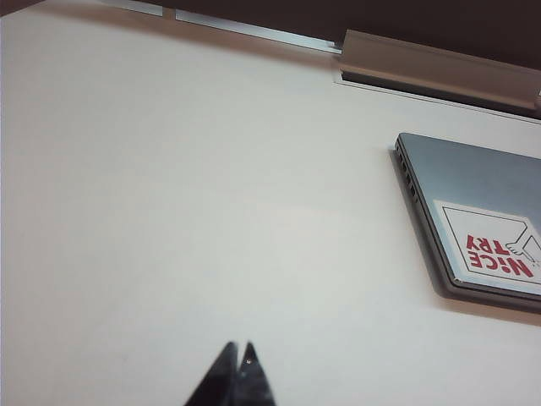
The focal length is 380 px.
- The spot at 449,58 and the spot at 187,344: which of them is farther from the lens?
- The spot at 449,58 is farther.
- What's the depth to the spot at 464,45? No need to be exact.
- Estimated at 705 mm.
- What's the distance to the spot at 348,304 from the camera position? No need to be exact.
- I'd estimate 264 mm.
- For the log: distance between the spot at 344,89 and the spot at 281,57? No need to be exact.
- They're about 141 mm apart.
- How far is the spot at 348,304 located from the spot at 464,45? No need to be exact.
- I'd say 640 mm.
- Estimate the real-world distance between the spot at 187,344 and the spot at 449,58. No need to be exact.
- 686 mm
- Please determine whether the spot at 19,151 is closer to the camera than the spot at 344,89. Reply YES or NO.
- YES
